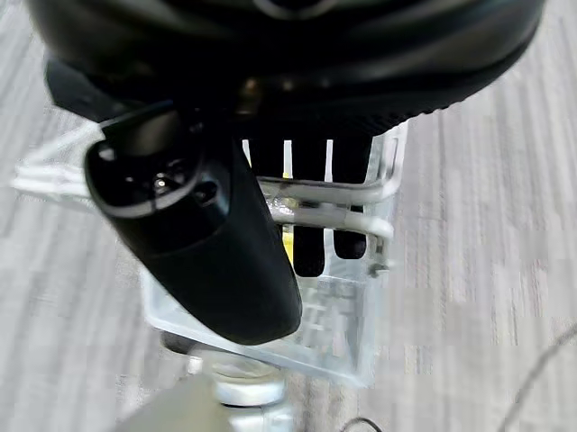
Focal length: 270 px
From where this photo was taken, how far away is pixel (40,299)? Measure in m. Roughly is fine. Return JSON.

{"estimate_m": 0.57}

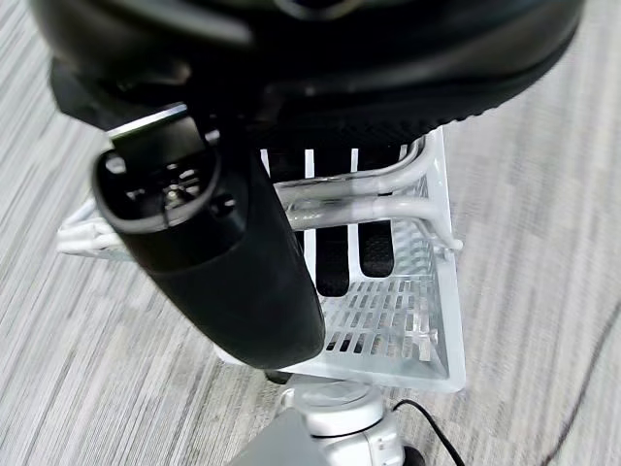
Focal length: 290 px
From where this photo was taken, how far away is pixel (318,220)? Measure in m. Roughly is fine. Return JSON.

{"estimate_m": 0.10}

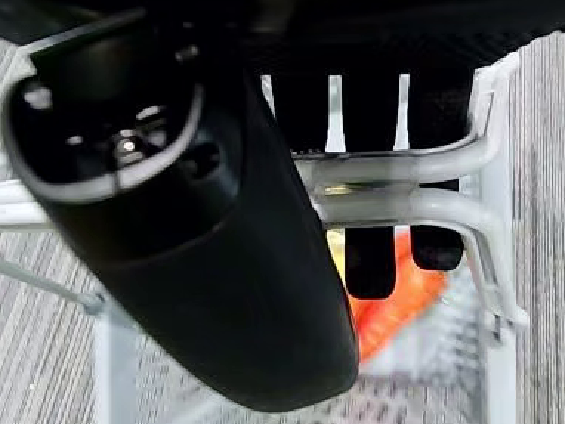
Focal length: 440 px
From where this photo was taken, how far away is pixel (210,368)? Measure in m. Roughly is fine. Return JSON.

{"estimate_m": 0.07}

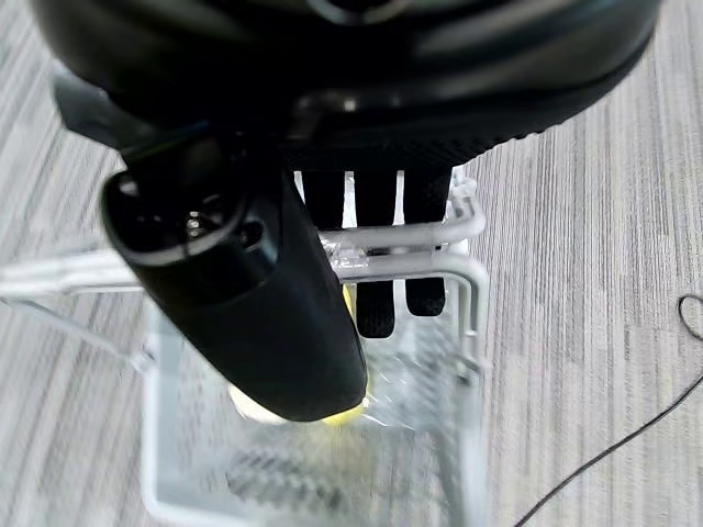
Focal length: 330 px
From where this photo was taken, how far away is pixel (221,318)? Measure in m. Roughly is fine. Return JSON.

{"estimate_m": 0.06}

